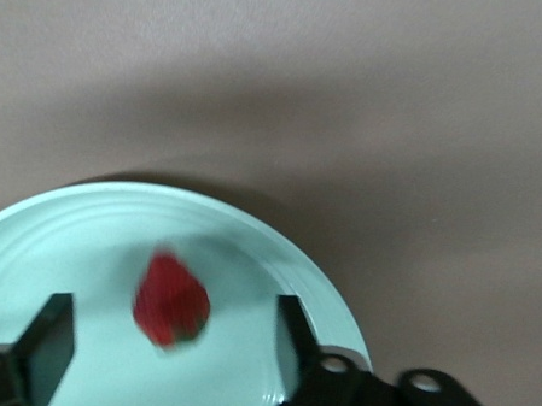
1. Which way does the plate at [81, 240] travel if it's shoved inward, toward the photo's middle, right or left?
Right
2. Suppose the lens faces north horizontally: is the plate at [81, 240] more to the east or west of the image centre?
West
